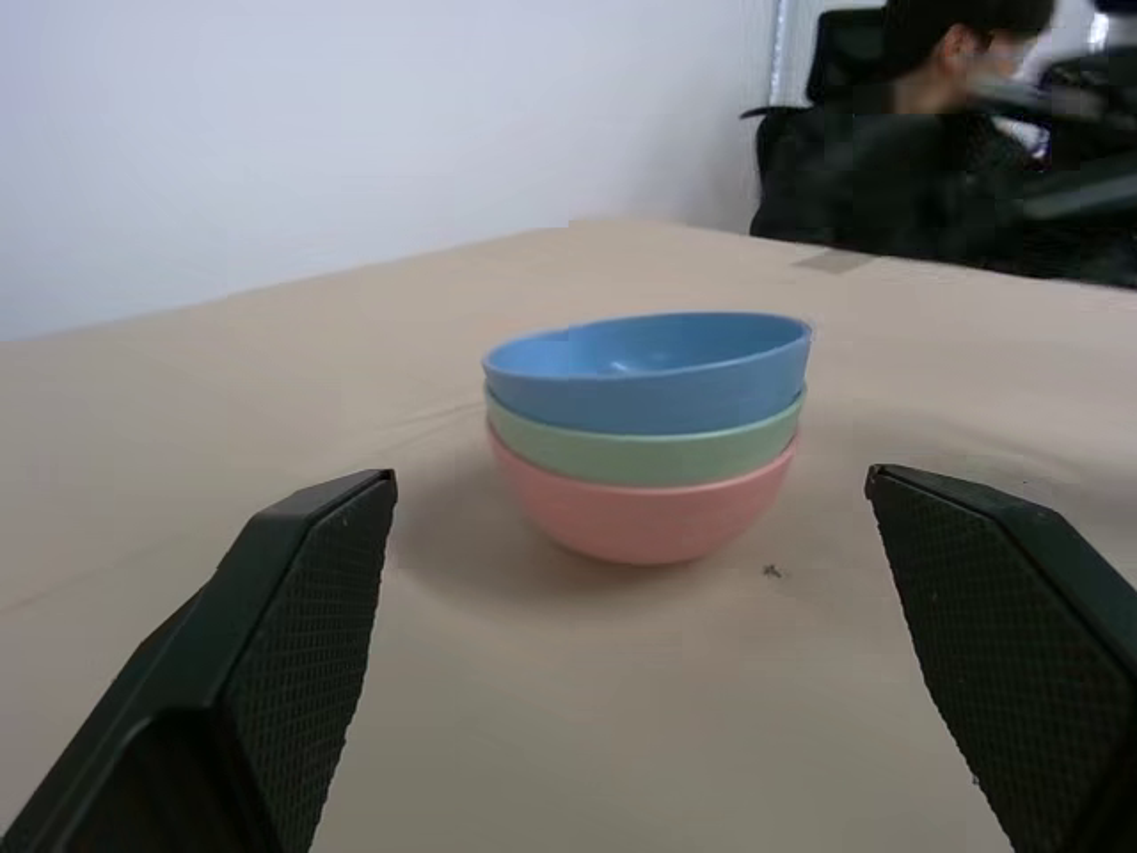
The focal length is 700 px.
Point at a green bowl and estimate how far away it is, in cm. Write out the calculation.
Pixel: (594, 457)
Edges: (499, 438), (791, 440)
Apparent size = sqrt((791 - 499)^2 + (440 - 438)^2) = 292 px
Actual size: about 11.3 cm
Depth = focal length * actual size / apparent size = 700 * 11.3 / 292 = 27.1 cm
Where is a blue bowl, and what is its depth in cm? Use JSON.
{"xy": [704, 372], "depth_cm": 23.5}
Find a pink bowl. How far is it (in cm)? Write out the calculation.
Pixel: (606, 523)
Edges: (515, 495), (771, 504)
Apparent size = sqrt((771 - 515)^2 + (504 - 495)^2) = 256 px
Actual size: about 10.2 cm
Depth = focal length * actual size / apparent size = 700 * 10.2 / 256 = 27.9 cm
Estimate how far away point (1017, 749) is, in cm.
7.0
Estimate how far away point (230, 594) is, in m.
0.065
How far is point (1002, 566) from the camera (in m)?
0.072
